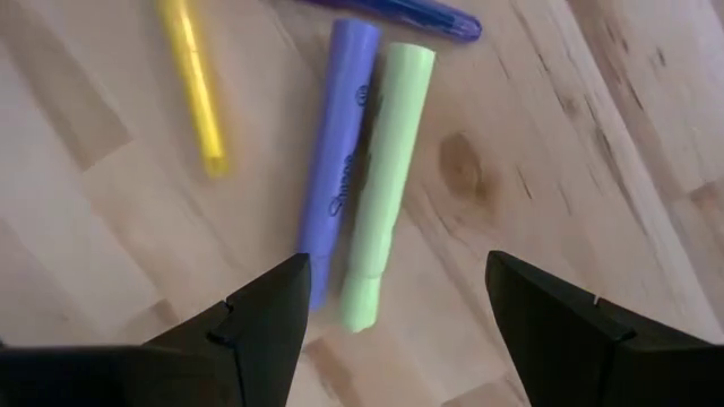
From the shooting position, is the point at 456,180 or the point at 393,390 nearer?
the point at 456,180

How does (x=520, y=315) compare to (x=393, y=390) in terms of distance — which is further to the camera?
(x=393, y=390)

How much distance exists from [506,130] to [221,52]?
123 mm

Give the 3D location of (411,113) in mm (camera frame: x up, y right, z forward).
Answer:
(34, 16, 139)

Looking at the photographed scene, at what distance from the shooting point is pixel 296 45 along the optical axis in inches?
5.88

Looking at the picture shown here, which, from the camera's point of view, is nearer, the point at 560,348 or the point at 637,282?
the point at 560,348

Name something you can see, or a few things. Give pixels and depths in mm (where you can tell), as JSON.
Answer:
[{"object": "green highlighter", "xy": [385, 181], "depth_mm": 145}, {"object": "slim purple pen", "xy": [396, 14]}, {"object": "purple highlighter", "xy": [339, 158], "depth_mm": 144}, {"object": "yellow marker", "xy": [192, 85], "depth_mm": 147}]

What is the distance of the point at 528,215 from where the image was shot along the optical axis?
6.28 inches

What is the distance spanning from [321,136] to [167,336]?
0.10 metres

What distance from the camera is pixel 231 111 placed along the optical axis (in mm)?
157

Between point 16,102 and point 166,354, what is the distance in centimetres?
19.1

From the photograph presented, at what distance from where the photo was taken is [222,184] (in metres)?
0.17

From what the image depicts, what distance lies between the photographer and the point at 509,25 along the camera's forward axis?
14.2 cm

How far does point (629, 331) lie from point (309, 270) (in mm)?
72

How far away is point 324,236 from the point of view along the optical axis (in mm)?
153

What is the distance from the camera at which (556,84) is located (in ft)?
0.48

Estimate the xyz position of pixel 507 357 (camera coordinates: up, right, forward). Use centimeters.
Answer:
(-7.5, 6.7, 17.7)

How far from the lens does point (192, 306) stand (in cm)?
18.2
